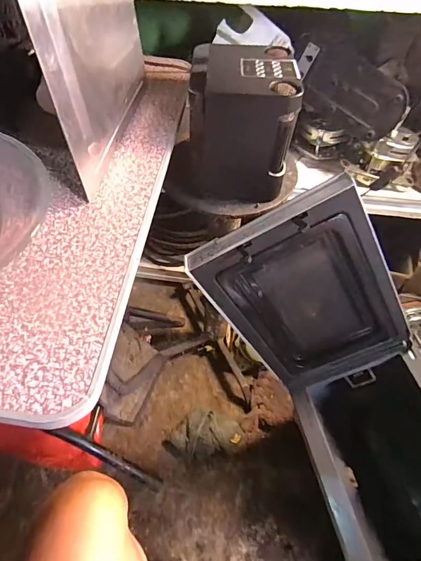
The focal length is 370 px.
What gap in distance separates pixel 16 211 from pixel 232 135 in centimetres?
27.4

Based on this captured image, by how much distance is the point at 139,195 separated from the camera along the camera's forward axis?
0.397 metres

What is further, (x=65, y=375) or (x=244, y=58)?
(x=244, y=58)

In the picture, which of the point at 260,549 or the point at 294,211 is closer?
the point at 294,211

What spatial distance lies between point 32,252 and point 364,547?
0.604 m

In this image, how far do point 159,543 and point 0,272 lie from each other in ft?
2.253

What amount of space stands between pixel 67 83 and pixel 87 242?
5.54 inches

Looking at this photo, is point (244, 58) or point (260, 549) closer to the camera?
point (244, 58)

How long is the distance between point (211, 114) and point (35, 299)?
0.986ft

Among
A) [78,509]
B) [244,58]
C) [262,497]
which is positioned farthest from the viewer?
[262,497]

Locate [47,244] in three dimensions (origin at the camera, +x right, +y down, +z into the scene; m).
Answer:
(-0.155, -0.035, 0.346)

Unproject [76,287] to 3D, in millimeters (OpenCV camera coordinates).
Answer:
(-117, 6, 320)

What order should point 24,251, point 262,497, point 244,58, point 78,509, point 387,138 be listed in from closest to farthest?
point 24,251 < point 78,509 < point 244,58 < point 387,138 < point 262,497

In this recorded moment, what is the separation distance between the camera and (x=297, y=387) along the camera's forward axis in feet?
2.321

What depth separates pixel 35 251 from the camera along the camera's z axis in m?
0.339

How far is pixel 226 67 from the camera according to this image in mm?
464

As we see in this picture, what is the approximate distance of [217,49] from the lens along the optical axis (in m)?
0.497

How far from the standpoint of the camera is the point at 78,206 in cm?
38.0

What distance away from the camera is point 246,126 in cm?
46.1

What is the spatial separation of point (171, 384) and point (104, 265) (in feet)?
2.257

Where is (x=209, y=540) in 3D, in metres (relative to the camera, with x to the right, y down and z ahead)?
(-0.003, 0.514, 0.767)

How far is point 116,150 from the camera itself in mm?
441

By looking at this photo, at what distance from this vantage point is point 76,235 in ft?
1.167
